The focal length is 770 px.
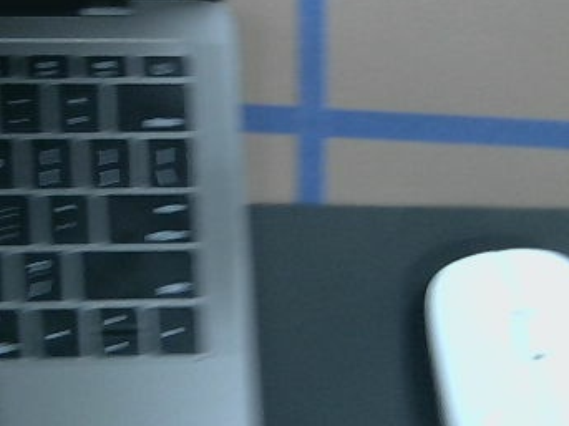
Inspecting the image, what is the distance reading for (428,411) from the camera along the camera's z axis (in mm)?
306

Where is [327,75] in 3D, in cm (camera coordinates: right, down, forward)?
(1.7, -5.5, 30.9)

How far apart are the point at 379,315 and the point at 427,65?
0.10 m

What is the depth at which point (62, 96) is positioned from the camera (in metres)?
0.26

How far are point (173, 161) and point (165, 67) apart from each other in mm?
34

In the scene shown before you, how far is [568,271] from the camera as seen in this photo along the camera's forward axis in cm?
30.5

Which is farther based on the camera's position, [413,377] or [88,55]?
[413,377]

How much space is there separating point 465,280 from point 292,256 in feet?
0.21

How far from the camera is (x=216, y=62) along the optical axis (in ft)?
0.89

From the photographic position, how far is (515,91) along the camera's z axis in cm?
31.8

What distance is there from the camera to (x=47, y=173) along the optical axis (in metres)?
0.26

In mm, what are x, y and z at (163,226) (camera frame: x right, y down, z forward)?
(-42, 5, 266)

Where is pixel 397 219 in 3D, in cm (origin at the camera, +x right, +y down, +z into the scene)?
(4.4, 0.2, 30.9)

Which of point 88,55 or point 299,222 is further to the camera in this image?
point 299,222

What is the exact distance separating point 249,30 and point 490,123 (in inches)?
4.07

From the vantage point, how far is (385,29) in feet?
1.03

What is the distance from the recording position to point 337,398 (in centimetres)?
30.2

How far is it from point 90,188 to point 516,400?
0.571 ft

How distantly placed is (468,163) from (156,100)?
129 mm

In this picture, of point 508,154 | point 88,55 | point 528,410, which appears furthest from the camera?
point 508,154

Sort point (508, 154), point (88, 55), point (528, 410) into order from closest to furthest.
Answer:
point (88, 55) → point (528, 410) → point (508, 154)

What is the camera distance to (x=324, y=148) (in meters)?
0.31

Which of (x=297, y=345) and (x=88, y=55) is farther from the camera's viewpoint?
(x=297, y=345)
